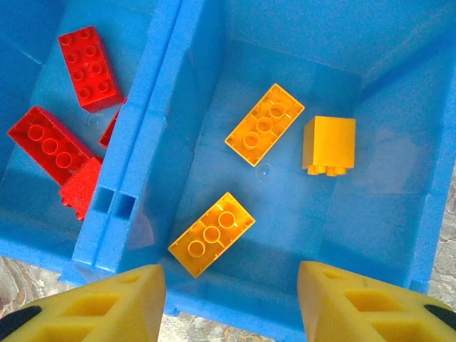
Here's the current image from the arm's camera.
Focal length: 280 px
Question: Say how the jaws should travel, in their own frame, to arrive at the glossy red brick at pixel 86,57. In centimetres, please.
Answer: left by 11.9, then up by 6.0, then forward by 18.0

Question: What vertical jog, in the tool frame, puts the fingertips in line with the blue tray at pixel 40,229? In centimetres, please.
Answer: down by 6.6

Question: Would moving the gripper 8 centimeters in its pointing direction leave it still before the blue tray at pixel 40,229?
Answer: yes

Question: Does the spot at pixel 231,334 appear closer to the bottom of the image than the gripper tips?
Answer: yes

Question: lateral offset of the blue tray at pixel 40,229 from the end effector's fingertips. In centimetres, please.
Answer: left by 15.3

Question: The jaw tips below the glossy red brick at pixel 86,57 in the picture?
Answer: yes

